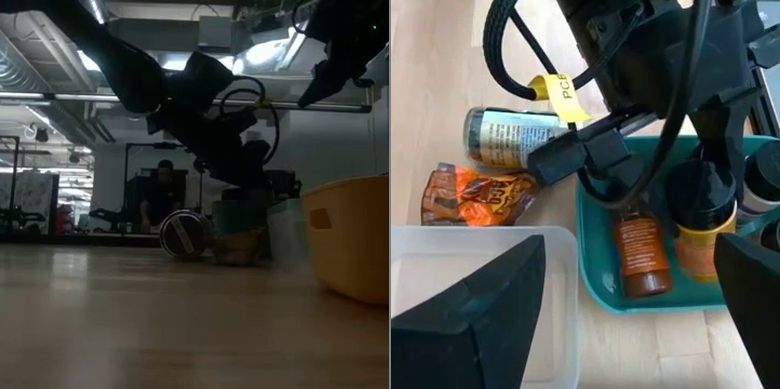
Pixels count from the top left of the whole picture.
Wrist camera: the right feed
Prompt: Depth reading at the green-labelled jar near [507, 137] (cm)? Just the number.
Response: 32.9

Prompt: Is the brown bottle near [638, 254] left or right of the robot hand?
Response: right

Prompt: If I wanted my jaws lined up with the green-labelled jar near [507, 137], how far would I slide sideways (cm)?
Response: left 8.9

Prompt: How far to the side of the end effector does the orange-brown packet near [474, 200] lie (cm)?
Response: left 12.4

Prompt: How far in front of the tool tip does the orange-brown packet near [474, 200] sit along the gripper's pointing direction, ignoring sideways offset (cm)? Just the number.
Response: 22.0

